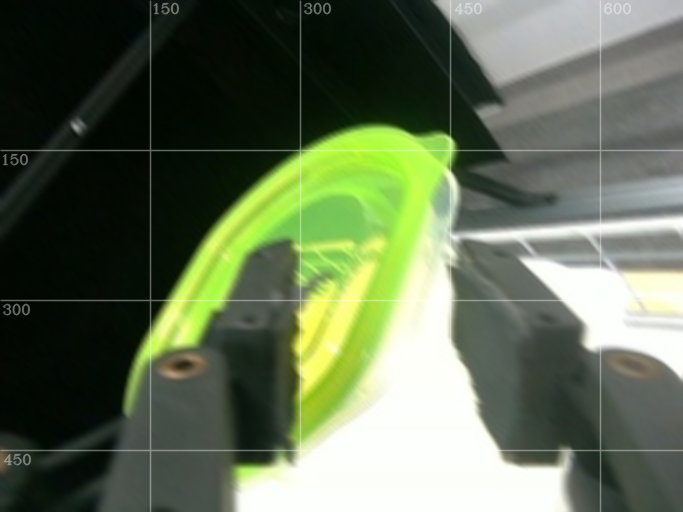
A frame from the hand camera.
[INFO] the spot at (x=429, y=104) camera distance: 4.7 feet
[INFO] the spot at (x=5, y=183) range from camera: 3.2 feet
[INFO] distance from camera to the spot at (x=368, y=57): 4.4 feet
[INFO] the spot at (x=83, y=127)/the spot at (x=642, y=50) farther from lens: The spot at (x=642, y=50)
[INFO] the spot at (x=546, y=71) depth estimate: 6.0 feet
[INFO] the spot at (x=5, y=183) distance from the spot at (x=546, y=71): 5.6 feet
